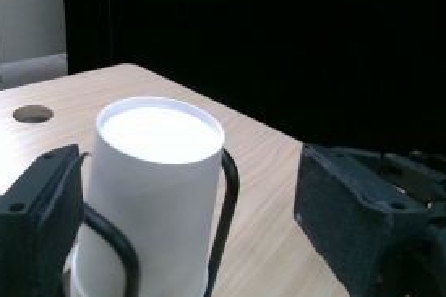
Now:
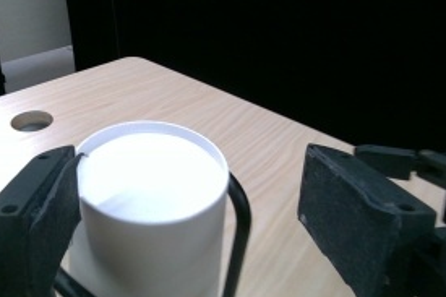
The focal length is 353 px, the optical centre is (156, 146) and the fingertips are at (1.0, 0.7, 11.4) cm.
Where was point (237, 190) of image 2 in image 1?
[229, 163]
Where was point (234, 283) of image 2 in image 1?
[218, 259]
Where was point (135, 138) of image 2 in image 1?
[140, 112]
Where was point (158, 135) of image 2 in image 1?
[161, 109]
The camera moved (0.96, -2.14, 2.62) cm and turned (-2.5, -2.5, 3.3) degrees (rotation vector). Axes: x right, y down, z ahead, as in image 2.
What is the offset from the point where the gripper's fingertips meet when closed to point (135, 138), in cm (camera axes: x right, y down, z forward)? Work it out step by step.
Match in image 1: (140, 112)
Lens distortion: small
Without the rotation = (140, 112) rotated by (2.5, 2.5, -3.3) degrees = (153, 97)
Disparity in y = 97 - 138 = -41 px
Pixels from centre = 97 - 146 = -49 px
Depth = (focal length * move down - pixels from centre * move ahead) / disparity = (353 * (-2.14) - (-49) * 2.62) / (-41) = (-755.42 - (-128.38)) / (-41) = -627.04 / (-41) = 15.3 cm
Right of the camera = (x - centre x) * depth / focal length = (135 - 156) * 15.3 / 353 = -0.9 cm
Down from the camera = (y - centre y) * depth / focal length = (138 - 146) * 15.3 / 353 = -0.3 cm
Offset = (right, down, depth) - fingertips = (-0.9, -0.3, 15.3) - (1.0, 0.7, 11.4) = (-1.9, -1.0, 3.9) cm
Would the fingertips close on that exact spot? no
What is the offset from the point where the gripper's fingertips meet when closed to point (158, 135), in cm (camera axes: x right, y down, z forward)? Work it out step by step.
Match in image 1: (161, 109)
Lens distortion: small
Without the rotation = (161, 109) rotated by (2.5, 2.5, -3.3) degrees = (174, 93)
Disparity in y = 93 - 135 = -42 px
Pixels from centre = 93 - 146 = -53 px
Depth = (focal length * move down - pixels from centre * move ahead) / disparity = (353 * (-2.14) - (-53) * 2.62) / (-42) = (-755.42 - (-138.86)) / (-42) = -616.56 / (-42) = 14.7 cm
Right of the camera = (x - centre x) * depth / focal length = (158 - 156) * 14.7 / 353 = 0.1 cm
Down from the camera = (y - centre y) * depth / focal length = (135 - 146) * 14.7 / 353 = -0.5 cm
Offset = (right, down, depth) - fingertips = (0.1, -0.5, 14.7) - (1.0, 0.7, 11.4) = (-0.9, -1.2, 3.3) cm
Would the fingertips close on that exact spot? no
